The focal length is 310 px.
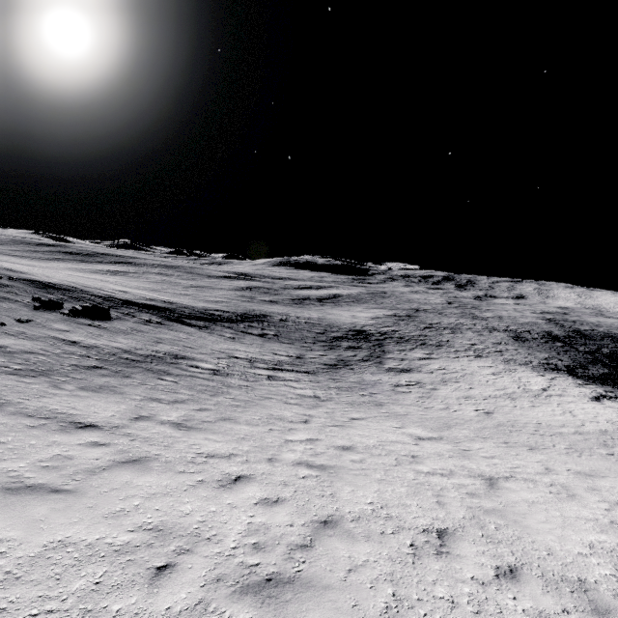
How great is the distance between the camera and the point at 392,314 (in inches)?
2277

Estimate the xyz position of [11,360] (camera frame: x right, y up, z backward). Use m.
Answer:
(-10.31, -1.79, -10.70)

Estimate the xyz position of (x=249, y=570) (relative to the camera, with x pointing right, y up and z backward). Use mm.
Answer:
(-802, -3527, -4172)

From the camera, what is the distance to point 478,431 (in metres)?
14.1

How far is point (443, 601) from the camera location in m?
4.21

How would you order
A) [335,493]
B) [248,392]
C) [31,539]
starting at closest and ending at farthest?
[31,539], [335,493], [248,392]

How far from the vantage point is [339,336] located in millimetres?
36031

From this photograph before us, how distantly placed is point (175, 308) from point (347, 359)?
1897cm

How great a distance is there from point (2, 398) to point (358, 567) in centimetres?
922

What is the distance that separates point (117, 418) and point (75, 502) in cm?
405

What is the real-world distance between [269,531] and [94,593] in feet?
8.01

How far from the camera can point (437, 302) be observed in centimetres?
7606

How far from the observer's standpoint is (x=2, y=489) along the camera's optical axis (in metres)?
4.77

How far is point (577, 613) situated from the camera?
439 centimetres

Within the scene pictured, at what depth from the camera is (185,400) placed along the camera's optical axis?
11586mm

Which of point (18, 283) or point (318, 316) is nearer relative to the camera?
point (18, 283)

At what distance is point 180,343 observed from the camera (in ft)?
70.8

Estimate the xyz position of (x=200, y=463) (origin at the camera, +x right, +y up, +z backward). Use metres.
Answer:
(-2.45, -3.49, -6.96)

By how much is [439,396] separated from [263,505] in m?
17.1

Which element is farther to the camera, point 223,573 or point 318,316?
point 318,316

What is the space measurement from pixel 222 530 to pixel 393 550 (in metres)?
2.81

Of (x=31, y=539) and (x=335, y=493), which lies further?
(x=335, y=493)

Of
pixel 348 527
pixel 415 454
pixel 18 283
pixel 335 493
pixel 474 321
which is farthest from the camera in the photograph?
pixel 474 321
